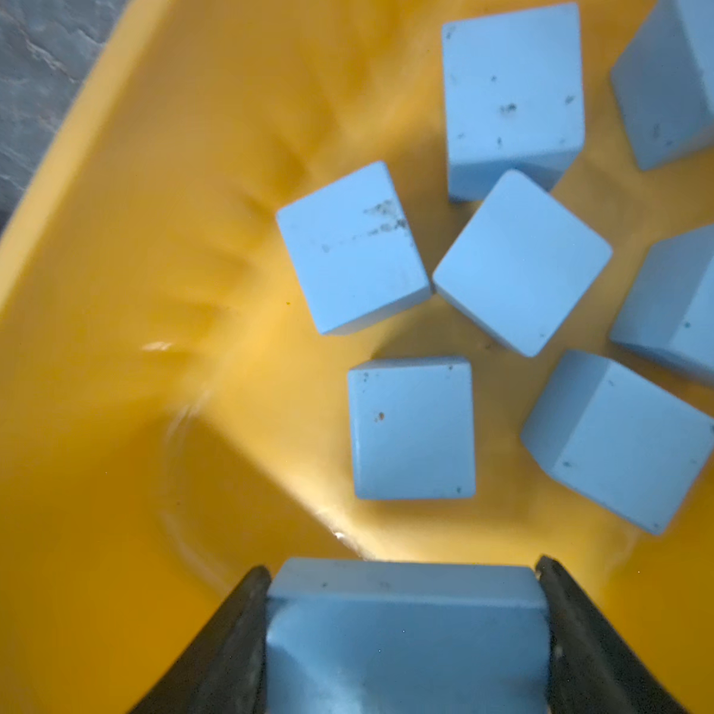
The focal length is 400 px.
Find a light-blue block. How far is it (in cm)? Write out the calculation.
Position in the image: (511, 58)
Endpoints: (446, 105), (583, 98)
Size in the image = sqrt((583 - 446)^2 + (105 - 98)^2) = 137 px
Physical size: about 3.0 cm
Depth = focal length * physical size / size in the image = 400 * 3.0 / 137 = 8.8 cm
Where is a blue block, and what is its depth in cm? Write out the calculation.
Position in the image: (396, 638)
Endpoints: (266, 636), (549, 636)
Size in the image = 549 - 266 = 283 px
Physical size: about 5.5 cm
Depth = focal length * physical size / size in the image = 400 * 5.5 / 283 = 7.8 cm
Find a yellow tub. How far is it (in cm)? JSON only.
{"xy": [122, 454], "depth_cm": 12.2}
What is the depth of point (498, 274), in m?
0.092
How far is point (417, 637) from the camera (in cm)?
7.7
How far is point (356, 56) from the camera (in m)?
0.108
